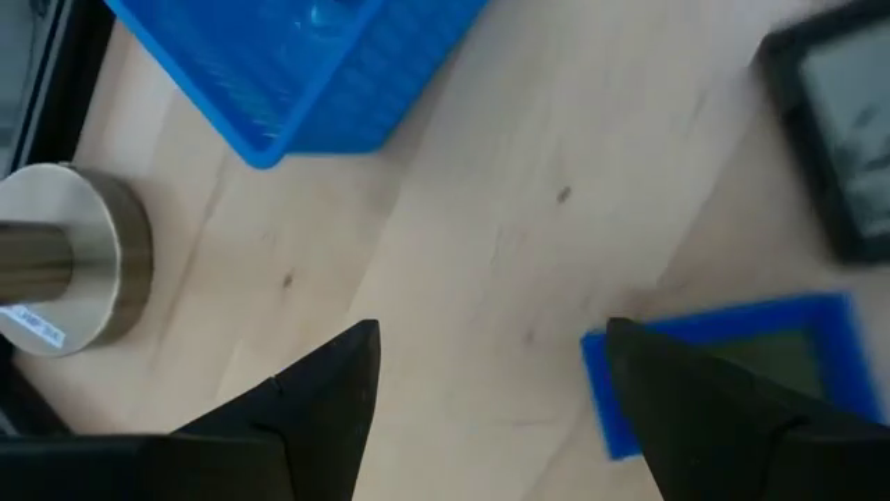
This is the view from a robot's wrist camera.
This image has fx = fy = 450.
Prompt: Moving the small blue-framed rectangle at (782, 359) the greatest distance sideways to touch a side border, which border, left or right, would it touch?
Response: left

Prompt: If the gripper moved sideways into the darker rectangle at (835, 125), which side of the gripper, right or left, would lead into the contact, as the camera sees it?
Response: right

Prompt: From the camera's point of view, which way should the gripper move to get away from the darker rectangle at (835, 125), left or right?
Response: left

